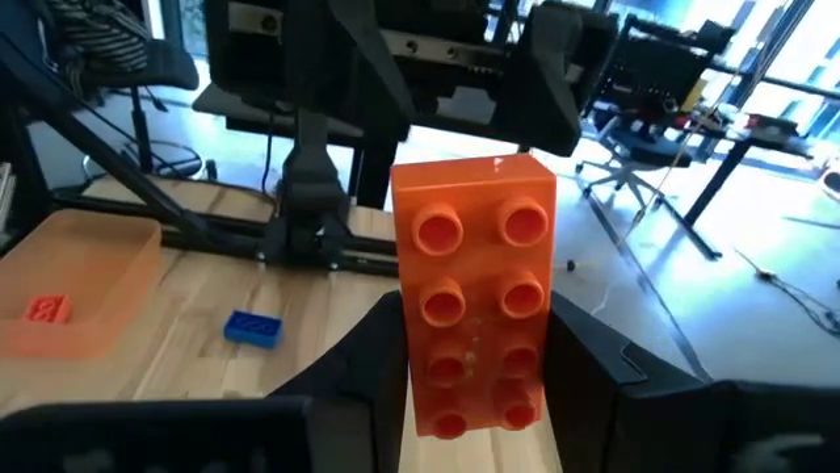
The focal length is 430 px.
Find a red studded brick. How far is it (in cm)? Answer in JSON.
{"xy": [475, 305], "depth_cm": 9.0}
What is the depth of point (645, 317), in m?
2.216
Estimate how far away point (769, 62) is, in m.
2.969
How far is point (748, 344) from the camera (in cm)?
222.5
